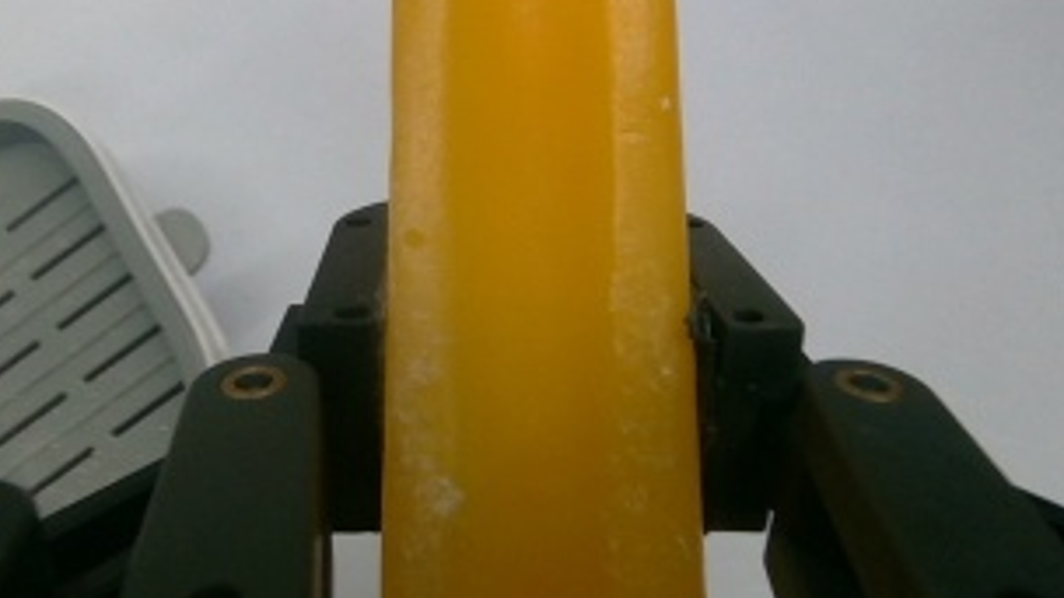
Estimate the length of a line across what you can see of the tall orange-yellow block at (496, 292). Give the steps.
Actual span ≈ 3.2 cm
Edge pixels: (390, 292), (687, 292)
Apparent span = 687 − 390 = 297 px
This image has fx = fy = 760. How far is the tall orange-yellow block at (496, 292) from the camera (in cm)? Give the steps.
Depth = focal length × actual span / apparent span = 760 × 3.2 / 297 = 8.2 cm
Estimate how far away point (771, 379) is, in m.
0.080
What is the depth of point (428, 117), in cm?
8.5
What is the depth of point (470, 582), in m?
0.075
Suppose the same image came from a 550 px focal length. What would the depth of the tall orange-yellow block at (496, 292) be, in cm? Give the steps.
Depth = focal length × actual span / apparent span = 550 × 3.2 / 297 = 5.9 cm
